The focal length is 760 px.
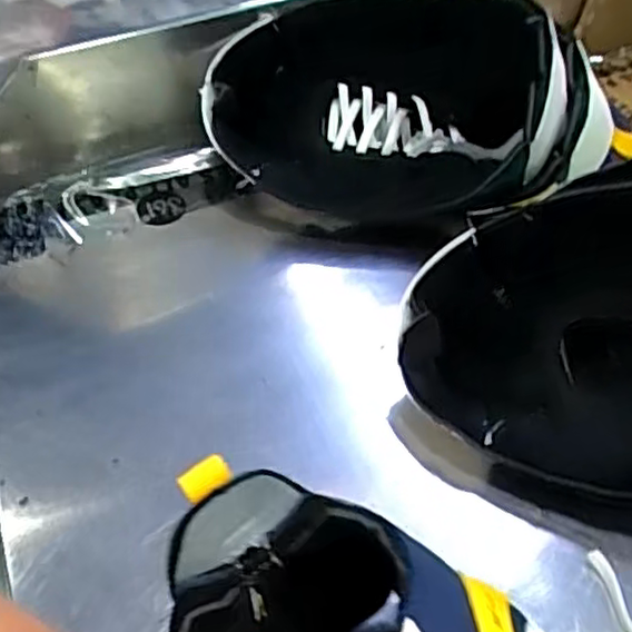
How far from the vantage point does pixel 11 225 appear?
1.709 feet

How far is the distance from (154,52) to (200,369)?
24.0 centimetres

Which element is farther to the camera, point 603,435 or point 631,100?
point 631,100

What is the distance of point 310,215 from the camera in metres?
0.52

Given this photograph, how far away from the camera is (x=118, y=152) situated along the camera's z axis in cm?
54.5

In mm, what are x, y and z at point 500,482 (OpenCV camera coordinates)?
(86, 78, 356)

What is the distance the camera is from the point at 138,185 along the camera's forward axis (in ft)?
1.78

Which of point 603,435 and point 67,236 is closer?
point 603,435

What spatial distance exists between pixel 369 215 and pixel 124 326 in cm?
18.0

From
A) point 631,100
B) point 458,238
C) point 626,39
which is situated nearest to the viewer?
point 458,238

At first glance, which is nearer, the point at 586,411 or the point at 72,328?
the point at 586,411

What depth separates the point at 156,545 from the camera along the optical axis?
36.6cm

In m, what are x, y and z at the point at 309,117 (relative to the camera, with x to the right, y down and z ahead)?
(-0.004, -0.137, 0.525)

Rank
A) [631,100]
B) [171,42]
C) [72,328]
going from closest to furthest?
[72,328]
[171,42]
[631,100]

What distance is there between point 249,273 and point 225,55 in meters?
0.15

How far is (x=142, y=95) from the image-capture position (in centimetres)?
53.1

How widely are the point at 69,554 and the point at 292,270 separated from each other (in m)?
0.21

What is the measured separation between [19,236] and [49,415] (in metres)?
0.19

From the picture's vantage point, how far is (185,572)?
24.2 cm

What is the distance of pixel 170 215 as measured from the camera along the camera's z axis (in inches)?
20.80

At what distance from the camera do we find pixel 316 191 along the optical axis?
1.680 ft

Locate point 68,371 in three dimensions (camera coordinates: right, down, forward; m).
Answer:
(-0.138, 0.031, 0.418)

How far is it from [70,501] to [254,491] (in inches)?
6.13
